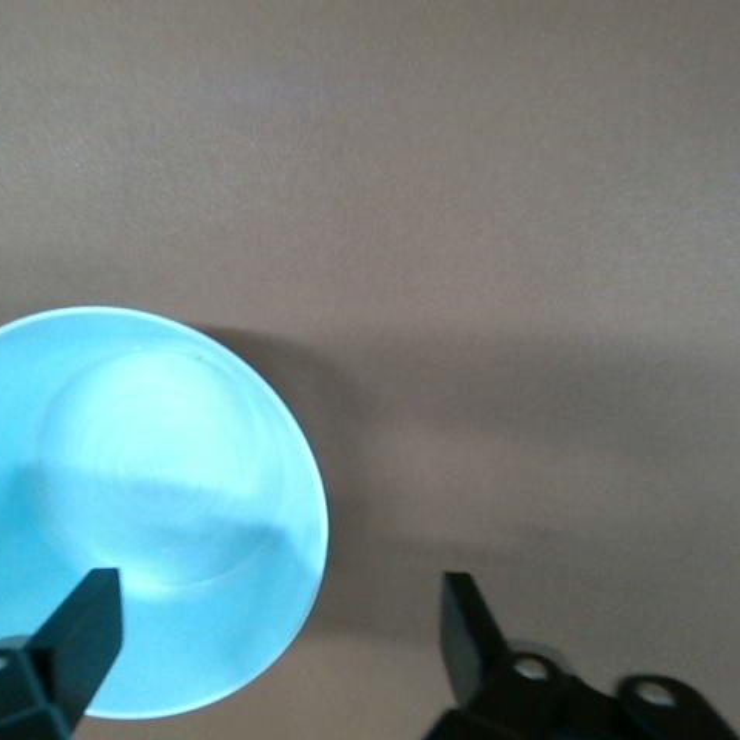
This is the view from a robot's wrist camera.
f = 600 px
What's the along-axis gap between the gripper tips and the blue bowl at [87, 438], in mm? Estimated 41 mm.
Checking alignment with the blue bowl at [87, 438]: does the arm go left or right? It's left for the blue bowl at [87, 438].
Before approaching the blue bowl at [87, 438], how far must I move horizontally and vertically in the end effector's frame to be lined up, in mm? It's 69 mm to the left and 33 mm up in the gripper's frame.
